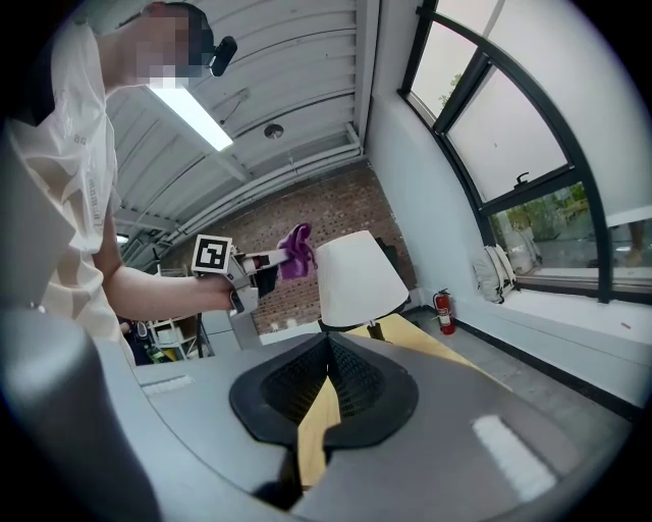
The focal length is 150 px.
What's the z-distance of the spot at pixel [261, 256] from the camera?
Approx. 27.7 centimeters.
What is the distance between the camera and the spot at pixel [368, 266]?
Approx. 29.5 centimeters.
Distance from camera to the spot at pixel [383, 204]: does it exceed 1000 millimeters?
Yes.
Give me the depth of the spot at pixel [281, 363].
Approx. 6.7 centimeters.
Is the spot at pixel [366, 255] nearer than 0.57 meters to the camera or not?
Yes.
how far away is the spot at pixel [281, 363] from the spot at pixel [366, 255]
Approx. 26.2 centimeters.
